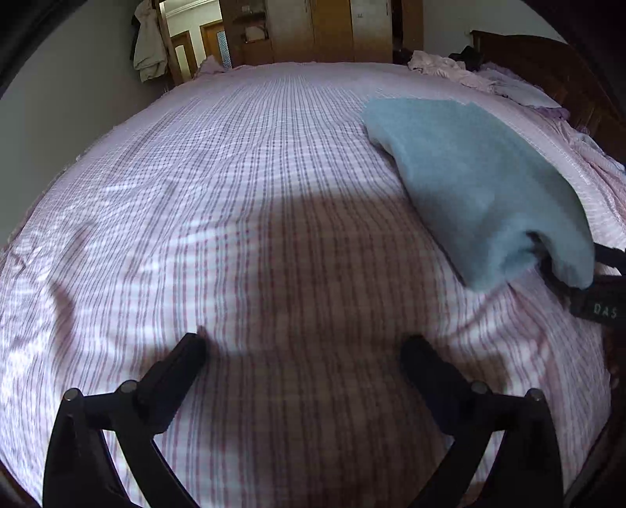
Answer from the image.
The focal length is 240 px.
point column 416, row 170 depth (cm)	13.8
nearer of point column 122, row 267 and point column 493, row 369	point column 493, row 369
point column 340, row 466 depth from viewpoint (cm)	6.5
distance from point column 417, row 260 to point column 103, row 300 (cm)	18.6
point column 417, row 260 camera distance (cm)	11.5
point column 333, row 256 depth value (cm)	11.8
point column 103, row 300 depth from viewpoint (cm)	11.1
